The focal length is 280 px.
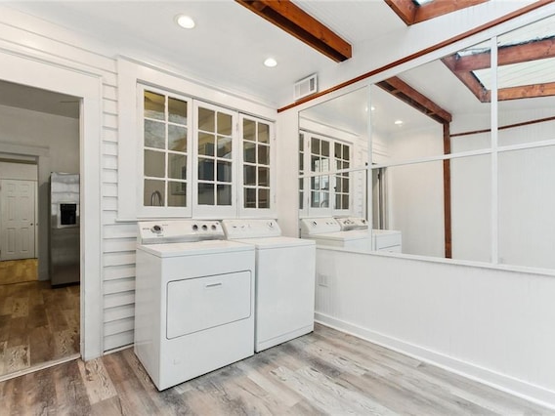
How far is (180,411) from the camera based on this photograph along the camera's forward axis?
164 cm

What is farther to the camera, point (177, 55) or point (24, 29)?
point (177, 55)

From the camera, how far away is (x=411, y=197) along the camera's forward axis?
240cm

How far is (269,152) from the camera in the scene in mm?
3545

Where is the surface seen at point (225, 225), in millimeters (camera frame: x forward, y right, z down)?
(2883, -543, 178)

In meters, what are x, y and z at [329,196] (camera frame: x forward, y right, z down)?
(3.07, 0.58, -0.12)

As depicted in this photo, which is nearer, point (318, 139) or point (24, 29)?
point (24, 29)

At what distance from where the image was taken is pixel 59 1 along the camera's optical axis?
202 centimetres

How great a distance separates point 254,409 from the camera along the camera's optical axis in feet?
5.45

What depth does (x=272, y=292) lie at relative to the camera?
7.93ft

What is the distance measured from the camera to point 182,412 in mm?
1635

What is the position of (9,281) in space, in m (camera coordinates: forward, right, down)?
(4.55, -4.40, 1.21)

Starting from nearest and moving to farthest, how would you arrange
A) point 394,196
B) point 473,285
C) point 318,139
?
point 473,285, point 394,196, point 318,139

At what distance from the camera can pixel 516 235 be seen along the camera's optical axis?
6.00 ft

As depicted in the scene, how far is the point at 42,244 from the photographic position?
186 inches

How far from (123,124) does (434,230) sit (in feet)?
9.01

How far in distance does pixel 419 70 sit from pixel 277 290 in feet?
7.28

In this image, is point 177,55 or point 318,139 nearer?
point 177,55

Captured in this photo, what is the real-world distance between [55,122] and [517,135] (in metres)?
5.95

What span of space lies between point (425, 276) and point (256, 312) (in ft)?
4.61

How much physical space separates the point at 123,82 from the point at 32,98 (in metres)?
2.44

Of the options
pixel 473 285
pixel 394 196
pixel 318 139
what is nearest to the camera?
pixel 473 285

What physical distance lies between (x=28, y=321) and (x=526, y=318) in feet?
14.5
